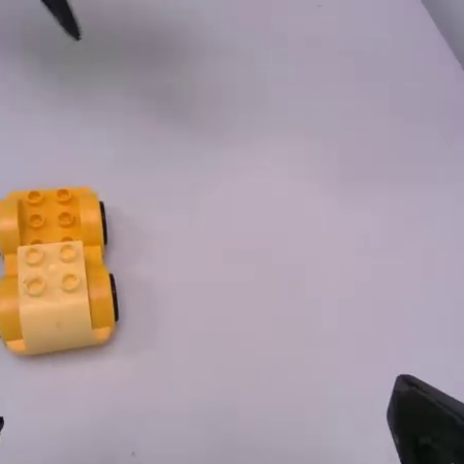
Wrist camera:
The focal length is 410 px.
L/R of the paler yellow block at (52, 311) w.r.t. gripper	left
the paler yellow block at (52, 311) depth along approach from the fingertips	0.09 m
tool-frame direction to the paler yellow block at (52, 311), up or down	down
